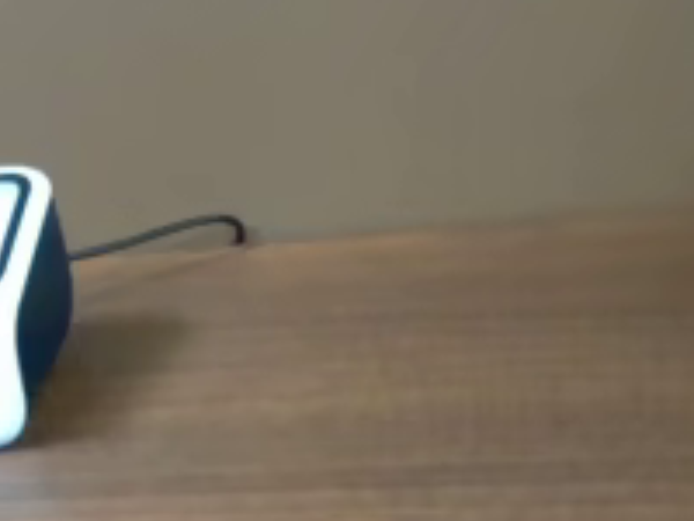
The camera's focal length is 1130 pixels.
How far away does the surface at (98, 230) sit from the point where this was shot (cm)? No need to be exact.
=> 66 cm, roughly.
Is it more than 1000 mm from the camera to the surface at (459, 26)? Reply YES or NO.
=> NO.
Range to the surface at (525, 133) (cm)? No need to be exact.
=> Estimated at 62 cm.
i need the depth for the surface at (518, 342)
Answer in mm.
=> Looks like 517 mm.
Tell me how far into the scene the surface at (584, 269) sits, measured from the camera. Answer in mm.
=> The depth is 575 mm.
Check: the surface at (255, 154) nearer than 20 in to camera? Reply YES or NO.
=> NO.
